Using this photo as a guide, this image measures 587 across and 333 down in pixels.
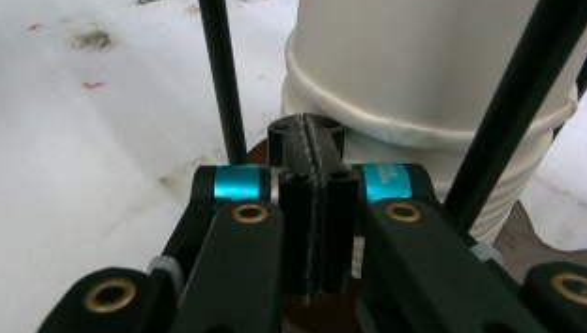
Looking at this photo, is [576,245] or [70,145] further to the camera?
[70,145]

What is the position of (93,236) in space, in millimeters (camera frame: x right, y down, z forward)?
(-75, 26, 148)

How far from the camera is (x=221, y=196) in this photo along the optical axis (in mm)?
79

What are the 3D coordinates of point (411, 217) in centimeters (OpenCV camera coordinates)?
(1.9, 0.8, 6.8)

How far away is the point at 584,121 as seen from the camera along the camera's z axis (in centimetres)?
20.9

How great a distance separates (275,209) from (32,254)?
0.120 m

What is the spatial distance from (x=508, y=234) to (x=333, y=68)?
0.345 feet

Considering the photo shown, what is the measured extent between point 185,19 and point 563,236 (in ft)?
0.824

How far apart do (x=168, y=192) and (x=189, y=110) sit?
57 mm

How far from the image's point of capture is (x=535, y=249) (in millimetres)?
149

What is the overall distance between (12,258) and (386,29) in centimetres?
14.6

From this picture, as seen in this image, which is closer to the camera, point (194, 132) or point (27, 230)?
point (27, 230)

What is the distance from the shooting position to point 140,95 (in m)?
0.216

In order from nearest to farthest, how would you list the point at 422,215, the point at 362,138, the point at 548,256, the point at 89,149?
the point at 422,215
the point at 362,138
the point at 548,256
the point at 89,149

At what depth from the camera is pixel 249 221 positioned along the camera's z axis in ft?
0.211

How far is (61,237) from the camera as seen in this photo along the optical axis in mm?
147

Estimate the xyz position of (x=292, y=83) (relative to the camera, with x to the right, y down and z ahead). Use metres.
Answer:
(0.000, -0.021, 0.106)

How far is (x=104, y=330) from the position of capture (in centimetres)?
4.5

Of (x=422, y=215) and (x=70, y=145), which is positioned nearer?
(x=422, y=215)

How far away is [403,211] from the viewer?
6.9 cm

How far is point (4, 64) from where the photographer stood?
23.6 cm

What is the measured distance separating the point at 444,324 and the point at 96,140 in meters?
0.181

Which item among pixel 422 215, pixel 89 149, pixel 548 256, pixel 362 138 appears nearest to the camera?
pixel 422 215
